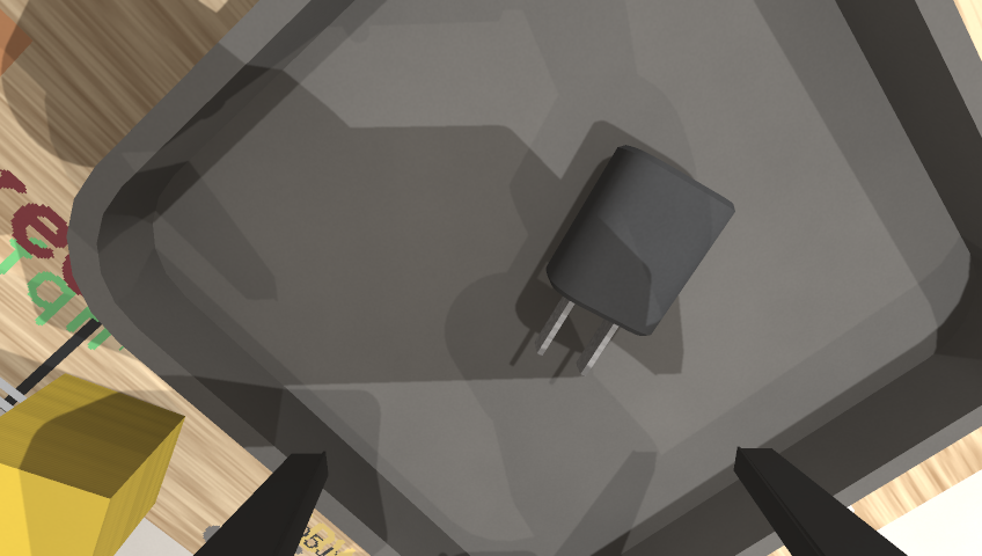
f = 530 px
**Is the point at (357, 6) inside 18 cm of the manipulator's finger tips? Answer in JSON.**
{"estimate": true}

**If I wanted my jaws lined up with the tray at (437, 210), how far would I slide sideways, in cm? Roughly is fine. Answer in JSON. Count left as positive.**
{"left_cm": 2}

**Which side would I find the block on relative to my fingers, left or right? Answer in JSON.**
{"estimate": "left"}

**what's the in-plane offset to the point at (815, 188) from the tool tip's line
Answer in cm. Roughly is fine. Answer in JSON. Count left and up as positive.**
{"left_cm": -7, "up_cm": 6}

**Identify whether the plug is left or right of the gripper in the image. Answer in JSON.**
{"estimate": "right"}

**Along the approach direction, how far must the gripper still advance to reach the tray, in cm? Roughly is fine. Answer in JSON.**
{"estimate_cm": 3}

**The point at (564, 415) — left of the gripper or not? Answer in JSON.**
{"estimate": false}

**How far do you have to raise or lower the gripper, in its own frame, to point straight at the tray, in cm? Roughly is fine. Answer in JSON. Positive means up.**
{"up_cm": 5}

